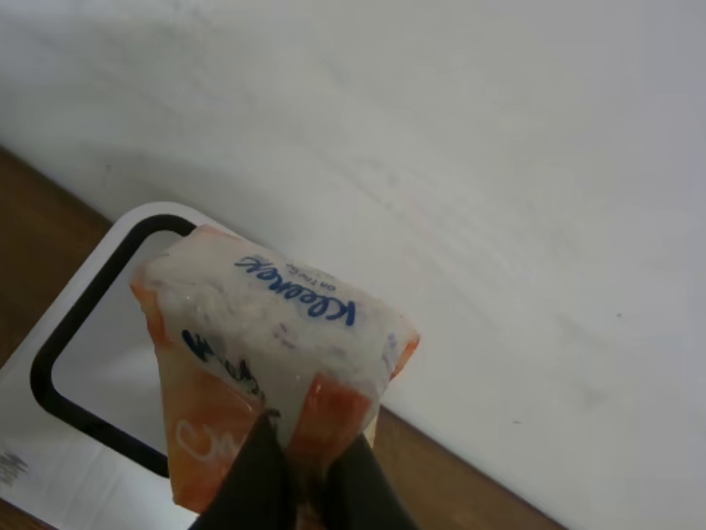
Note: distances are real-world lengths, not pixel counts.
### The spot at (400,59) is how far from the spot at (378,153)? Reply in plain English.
I get 0.037 meters.

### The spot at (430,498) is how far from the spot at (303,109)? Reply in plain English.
I get 0.223 meters.

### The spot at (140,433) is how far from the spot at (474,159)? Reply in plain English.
I get 0.153 meters.

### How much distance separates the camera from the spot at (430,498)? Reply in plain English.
I'd say 0.276 meters.

